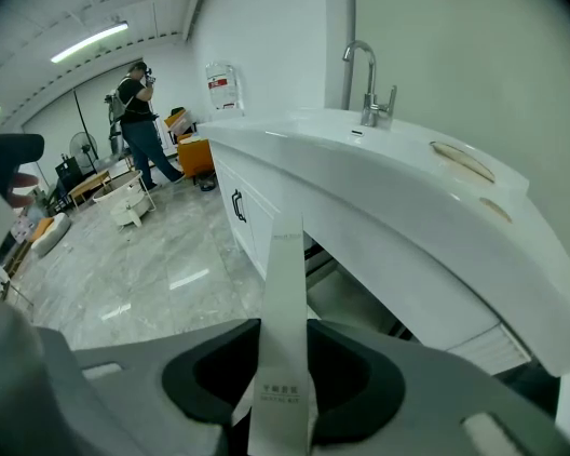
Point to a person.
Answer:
[143, 114]

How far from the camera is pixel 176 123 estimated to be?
2.742 m

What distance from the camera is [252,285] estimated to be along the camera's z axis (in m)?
0.880

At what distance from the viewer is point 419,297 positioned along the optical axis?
0.117 meters

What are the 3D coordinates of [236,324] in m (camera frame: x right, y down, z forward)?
(-0.029, 0.058, 0.087)

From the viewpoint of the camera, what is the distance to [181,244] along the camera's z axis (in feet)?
3.750

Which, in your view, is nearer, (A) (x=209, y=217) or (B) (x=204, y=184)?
(A) (x=209, y=217)

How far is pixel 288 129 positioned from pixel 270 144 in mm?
516

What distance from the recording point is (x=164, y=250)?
3.611 feet

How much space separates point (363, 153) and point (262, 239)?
1.338ft

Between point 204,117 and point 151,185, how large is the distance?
2164mm

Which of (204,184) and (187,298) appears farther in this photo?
(204,184)

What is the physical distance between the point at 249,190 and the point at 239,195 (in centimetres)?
11.1

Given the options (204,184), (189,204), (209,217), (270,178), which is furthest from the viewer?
(204,184)

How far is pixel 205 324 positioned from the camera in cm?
70.0

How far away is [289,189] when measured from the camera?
0.250 metres

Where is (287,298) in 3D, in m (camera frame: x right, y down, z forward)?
(0.002, 0.048, 0.104)

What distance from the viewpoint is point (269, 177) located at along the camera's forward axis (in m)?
0.296
